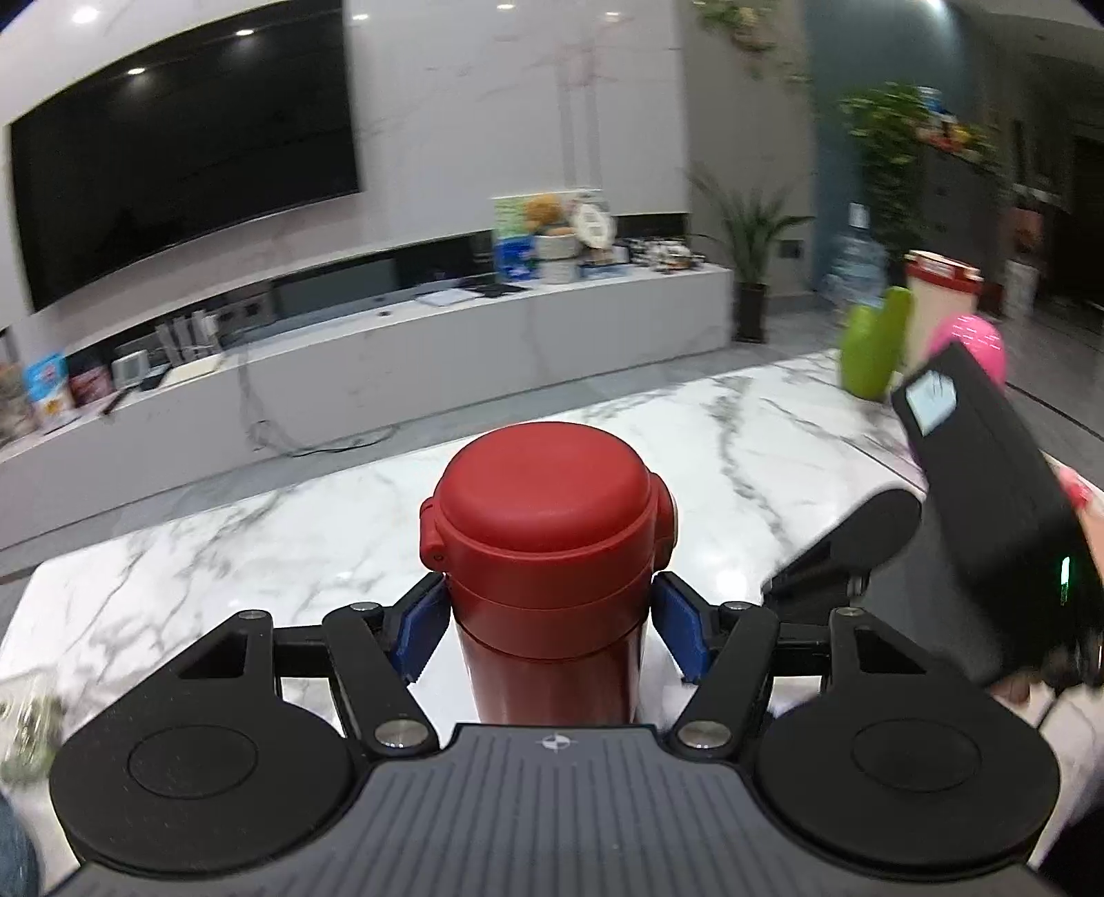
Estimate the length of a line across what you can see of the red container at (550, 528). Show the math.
True size ≈ 5.0 cm
Opposite edges: (446, 574), (651, 574)
Apparent size = 651 − 446 = 205 px
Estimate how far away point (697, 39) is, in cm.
137.3
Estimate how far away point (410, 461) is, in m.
0.477
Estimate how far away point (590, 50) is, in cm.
129.9
